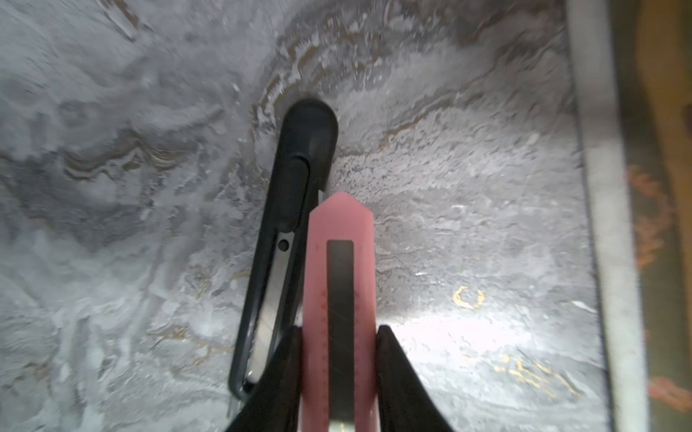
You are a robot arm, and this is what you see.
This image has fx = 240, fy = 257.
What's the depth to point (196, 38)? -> Roughly 129mm.
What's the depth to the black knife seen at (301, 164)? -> Roughly 116mm.
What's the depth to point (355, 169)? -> Roughly 124mm.
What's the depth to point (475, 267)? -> Roughly 119mm.
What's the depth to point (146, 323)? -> Roughly 140mm.
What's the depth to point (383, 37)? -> Roughly 120mm.
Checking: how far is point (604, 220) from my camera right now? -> Roughly 112mm.
